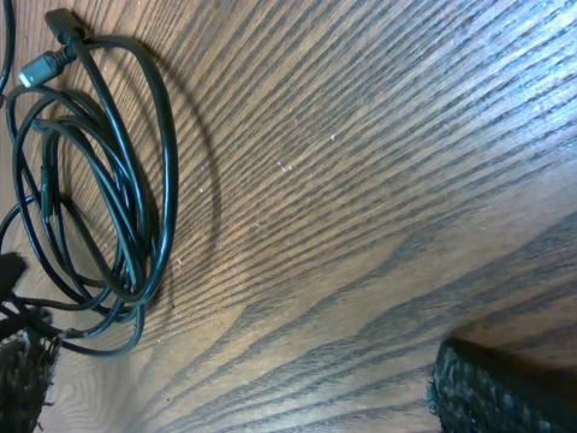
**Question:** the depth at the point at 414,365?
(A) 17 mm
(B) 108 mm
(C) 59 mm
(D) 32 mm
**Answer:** (B)

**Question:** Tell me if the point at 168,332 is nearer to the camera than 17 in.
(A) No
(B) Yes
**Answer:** (B)

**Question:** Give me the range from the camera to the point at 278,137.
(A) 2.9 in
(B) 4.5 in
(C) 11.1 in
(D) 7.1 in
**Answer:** (B)

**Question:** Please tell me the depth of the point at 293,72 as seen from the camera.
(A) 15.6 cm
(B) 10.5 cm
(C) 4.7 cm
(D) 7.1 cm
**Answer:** (B)

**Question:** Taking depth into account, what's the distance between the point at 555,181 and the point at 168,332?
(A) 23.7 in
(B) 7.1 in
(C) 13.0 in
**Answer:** (B)

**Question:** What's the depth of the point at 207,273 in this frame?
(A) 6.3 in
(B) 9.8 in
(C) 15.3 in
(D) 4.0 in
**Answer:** (A)

